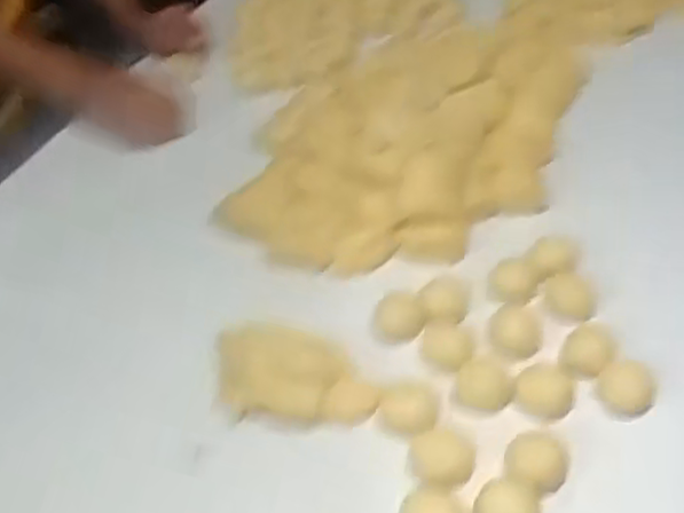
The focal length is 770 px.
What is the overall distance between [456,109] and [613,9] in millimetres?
513

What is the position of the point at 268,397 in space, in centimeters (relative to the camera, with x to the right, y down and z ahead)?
(-6.1, 11.7, 64.7)

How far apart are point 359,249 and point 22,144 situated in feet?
1.807

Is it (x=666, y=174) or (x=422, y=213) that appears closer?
(x=422, y=213)

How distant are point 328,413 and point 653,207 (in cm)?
78.1

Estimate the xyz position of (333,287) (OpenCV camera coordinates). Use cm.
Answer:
(-0.8, 3.2, 78.6)

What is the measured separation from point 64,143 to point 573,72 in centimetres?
67.8

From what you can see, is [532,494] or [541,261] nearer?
[532,494]

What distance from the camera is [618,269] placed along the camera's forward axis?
1217 mm

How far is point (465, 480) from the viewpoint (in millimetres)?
589

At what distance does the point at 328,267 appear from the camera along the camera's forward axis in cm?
78.4

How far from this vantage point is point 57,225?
2.721ft

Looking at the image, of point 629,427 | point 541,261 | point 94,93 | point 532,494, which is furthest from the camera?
point 94,93

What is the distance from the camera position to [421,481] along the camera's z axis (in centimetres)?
58.9

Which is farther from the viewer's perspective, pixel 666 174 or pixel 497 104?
pixel 666 174

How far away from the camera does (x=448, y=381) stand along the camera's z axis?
0.663 m

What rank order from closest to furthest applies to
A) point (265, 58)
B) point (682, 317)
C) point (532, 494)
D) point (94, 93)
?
point (532, 494), point (94, 93), point (265, 58), point (682, 317)

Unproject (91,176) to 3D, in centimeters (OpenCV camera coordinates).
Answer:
(-27.6, -8.8, 87.0)

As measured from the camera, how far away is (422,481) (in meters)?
0.588

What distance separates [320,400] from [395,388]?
6.4 cm

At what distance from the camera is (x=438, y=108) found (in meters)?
0.918

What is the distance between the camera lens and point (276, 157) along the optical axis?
2.820 feet

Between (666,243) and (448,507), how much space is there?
82.0 cm
